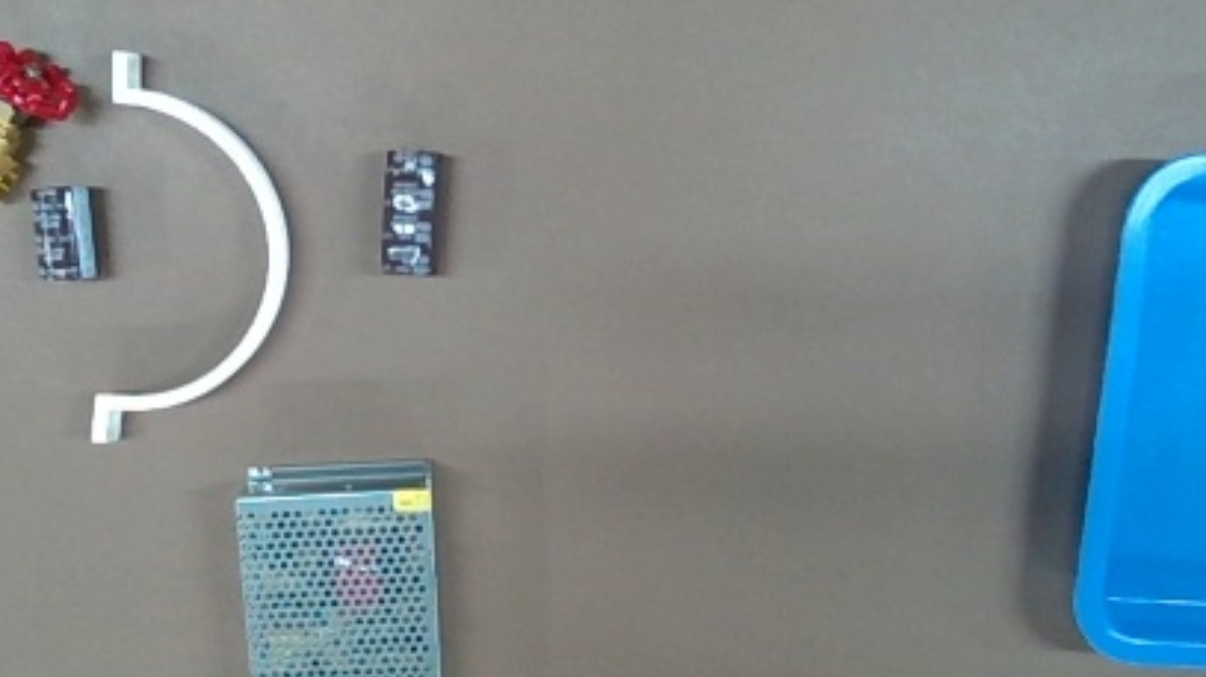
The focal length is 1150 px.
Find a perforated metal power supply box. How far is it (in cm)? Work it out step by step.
Location: (332, 533)
Endpoints: (243, 590), (435, 581)
Size in pixels = sqrt((435 - 243)^2 + (590 - 581)^2) = 192 px
True size: about 9.8 cm
Distance from the camera = focal length * true size / size in pixels = 1150 * 9.8 / 192 = 58.7 cm
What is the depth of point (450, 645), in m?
0.626
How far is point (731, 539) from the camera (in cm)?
61.7
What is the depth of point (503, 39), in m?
0.581
